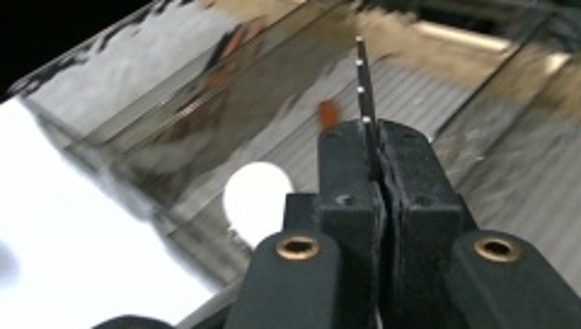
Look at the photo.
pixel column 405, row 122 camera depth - 16 in
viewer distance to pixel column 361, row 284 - 3 in
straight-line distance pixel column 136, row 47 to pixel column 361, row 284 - 18 in
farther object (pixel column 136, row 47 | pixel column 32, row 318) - Pixel column 136, row 47
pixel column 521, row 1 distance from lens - 14 in
